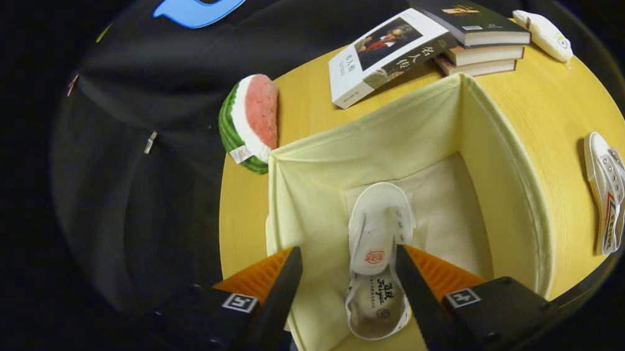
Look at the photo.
Let me know the depth of the watermelon-slice plush located at (250, 123). -> Around 40.9 cm.
Distance of the point at (225, 202) from the lens? -> Around 56.0 cm.
What is the distance between the camera and the open cream fabric storage box located at (492, 157)? -> Around 11.7 cm.
